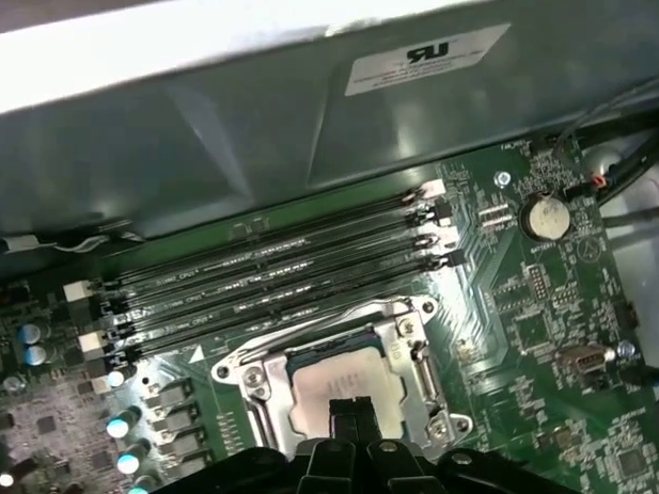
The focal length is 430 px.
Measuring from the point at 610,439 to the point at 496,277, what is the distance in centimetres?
9.5

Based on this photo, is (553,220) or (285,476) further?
(553,220)

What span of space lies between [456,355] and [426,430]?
35mm

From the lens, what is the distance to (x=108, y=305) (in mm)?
168

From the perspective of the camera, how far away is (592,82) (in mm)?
140

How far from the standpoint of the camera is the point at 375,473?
9.8cm

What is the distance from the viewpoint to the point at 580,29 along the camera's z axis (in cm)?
8.9

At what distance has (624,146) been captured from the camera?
222mm

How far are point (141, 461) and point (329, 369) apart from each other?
8.5cm

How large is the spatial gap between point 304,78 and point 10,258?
5.20 inches

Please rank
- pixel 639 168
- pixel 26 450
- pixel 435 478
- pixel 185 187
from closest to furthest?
pixel 435 478 < pixel 185 187 < pixel 26 450 < pixel 639 168

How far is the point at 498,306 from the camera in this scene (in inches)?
7.69

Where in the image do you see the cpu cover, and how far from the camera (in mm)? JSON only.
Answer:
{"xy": [267, 370], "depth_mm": 177}

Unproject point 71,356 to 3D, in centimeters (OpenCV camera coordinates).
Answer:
(-10.8, 4.6, 17.5)

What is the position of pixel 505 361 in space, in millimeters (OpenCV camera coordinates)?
(81, 53, 194)

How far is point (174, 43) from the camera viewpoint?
0.038 meters

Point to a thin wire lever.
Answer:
(422, 360)

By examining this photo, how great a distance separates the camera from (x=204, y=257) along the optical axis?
0.594ft

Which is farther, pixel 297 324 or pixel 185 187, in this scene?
pixel 297 324
